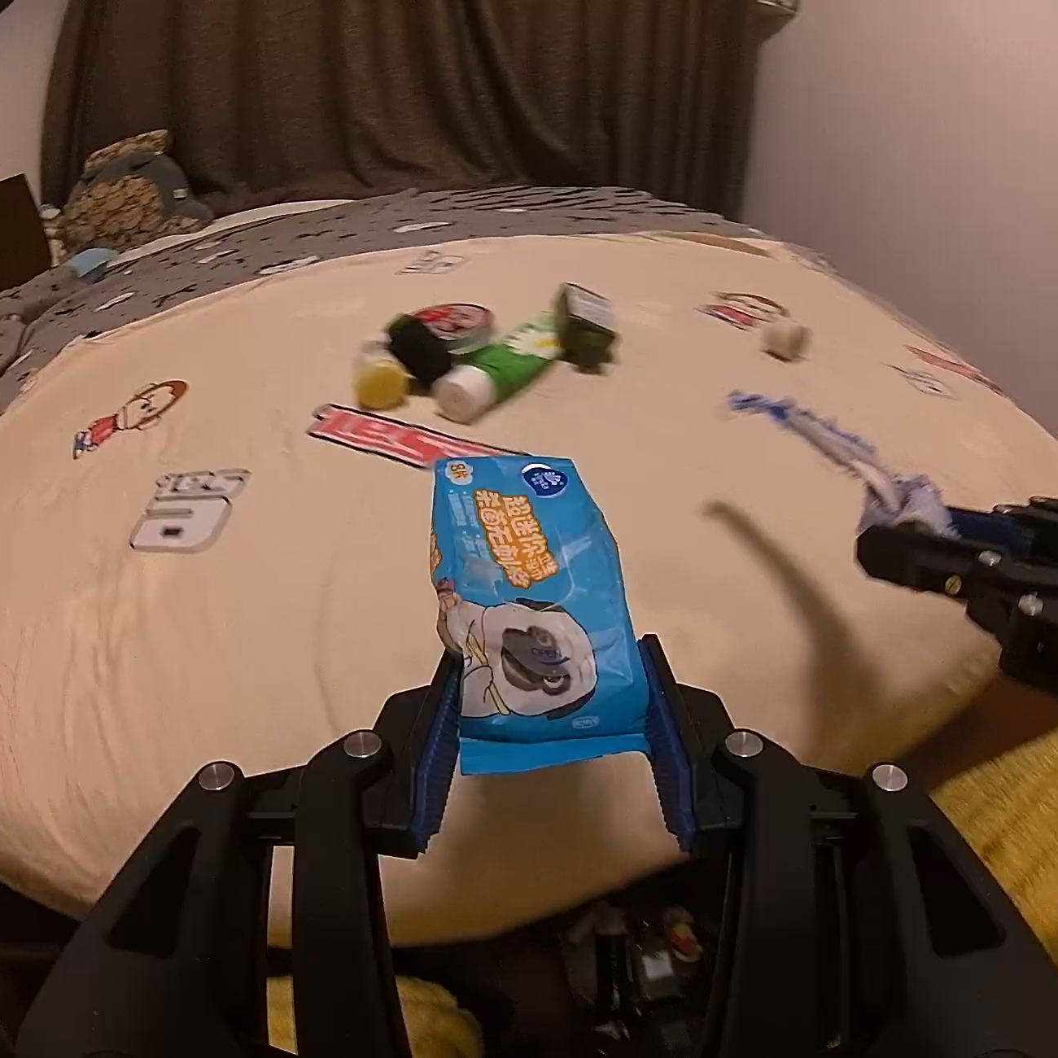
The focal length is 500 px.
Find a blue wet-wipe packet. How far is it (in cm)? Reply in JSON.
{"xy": [534, 615], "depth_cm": 10.5}
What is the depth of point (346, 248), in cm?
58.8
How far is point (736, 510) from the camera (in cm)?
23.1
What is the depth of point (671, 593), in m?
0.194
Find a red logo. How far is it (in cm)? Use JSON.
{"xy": [416, 446], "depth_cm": 25.5}
